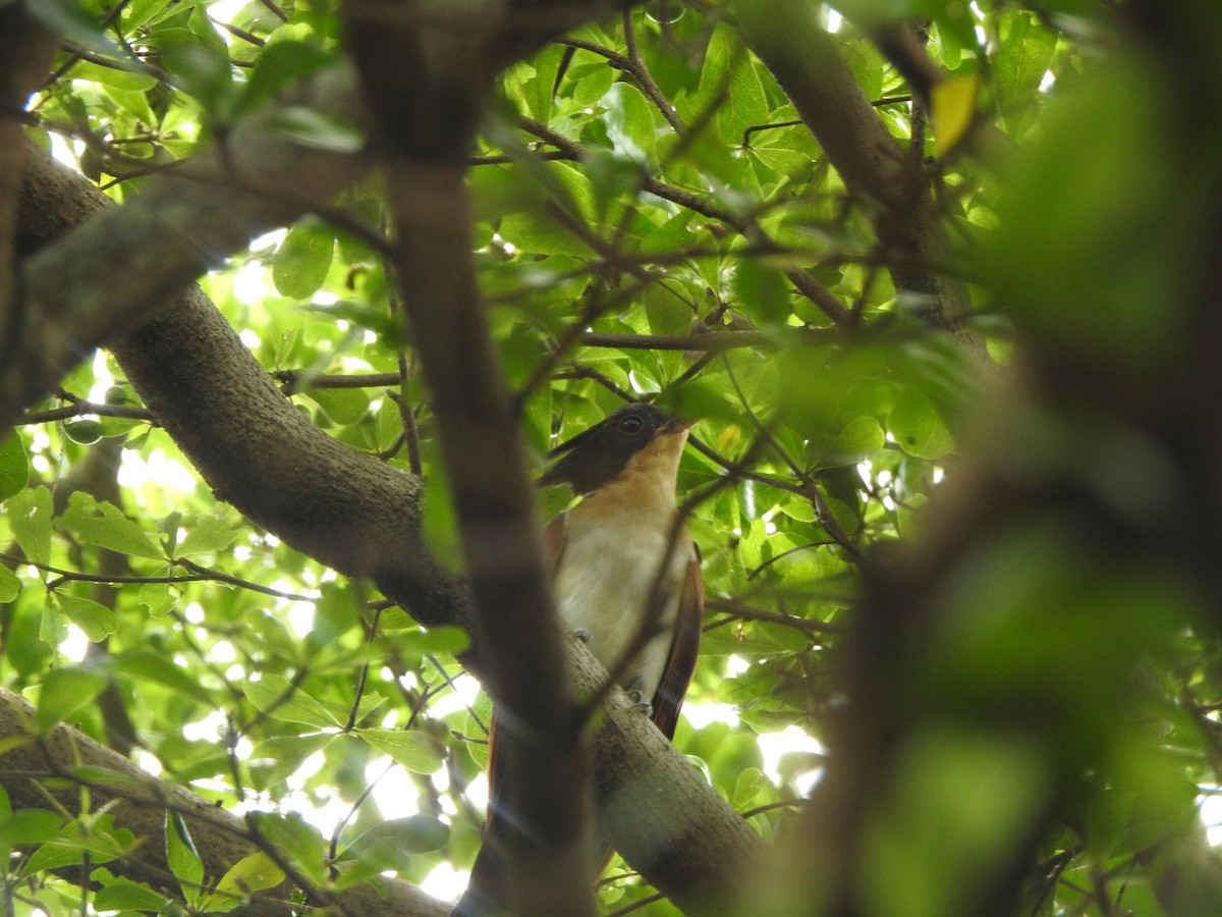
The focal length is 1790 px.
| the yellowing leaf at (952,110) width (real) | 2 cm |
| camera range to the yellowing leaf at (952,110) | 81 cm |
